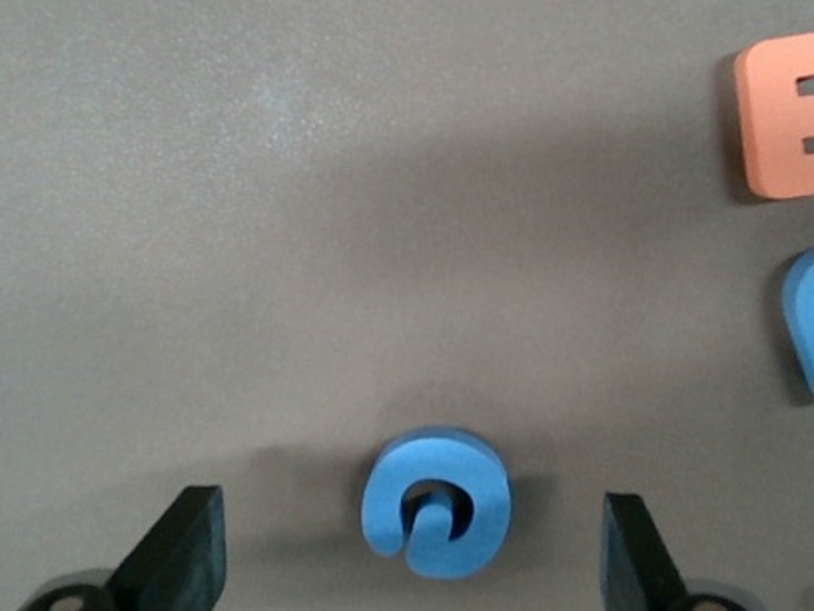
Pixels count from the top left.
Would lifting the orange letter near 777,118 straight up in the picture leave it on the right side of the image?
a: yes b: no
a
If this camera image were flipped horizontally twice, which side of the blue curled letter near 435,458 would the orange letter near 777,118 be on: right or left?
a: right b: left
a
